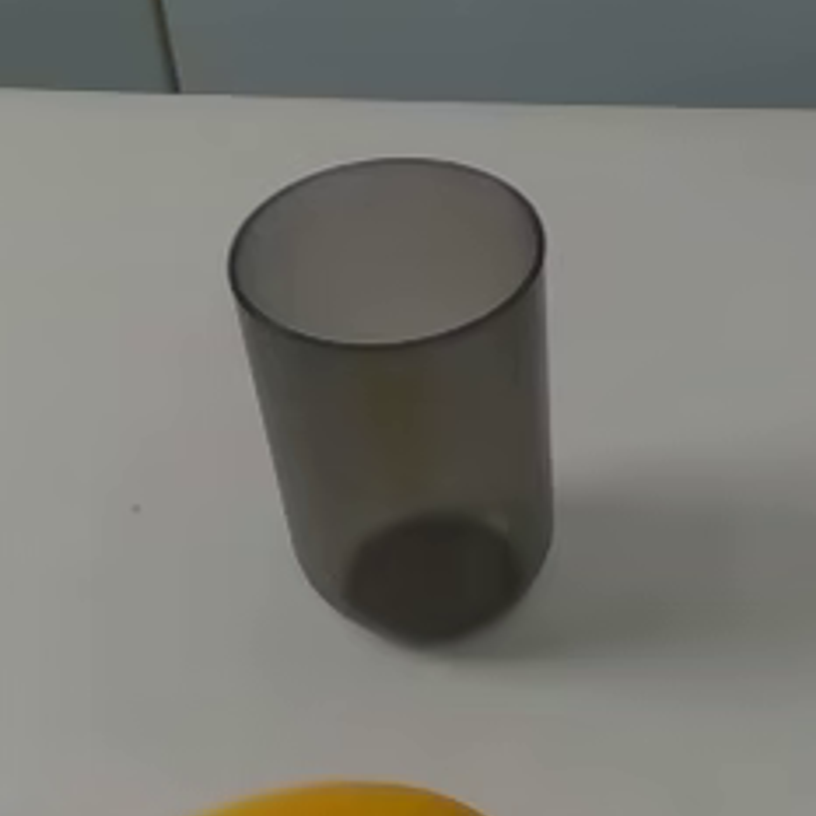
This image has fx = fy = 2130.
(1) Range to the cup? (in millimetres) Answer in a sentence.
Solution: The range from the camera to the cup is 478 millimetres.
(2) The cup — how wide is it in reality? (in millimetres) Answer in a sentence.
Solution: The span of the cup from edge to edge is 61 millimetres.
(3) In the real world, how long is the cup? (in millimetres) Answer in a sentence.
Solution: At its longest, the cup measures roughly 106 millimetres.
